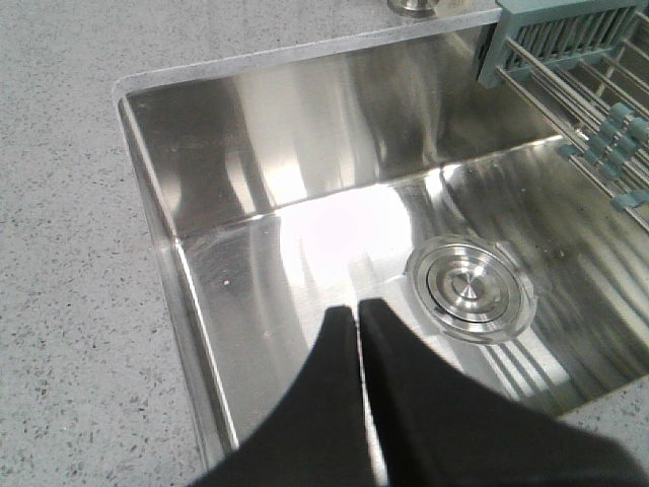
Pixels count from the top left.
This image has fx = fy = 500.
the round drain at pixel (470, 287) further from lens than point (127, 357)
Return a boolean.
True
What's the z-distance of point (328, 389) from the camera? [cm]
8.1 centimetres
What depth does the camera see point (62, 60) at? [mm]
410 millimetres
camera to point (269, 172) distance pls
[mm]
516 millimetres
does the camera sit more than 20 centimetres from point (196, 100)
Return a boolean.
True
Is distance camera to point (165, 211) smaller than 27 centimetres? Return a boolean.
False
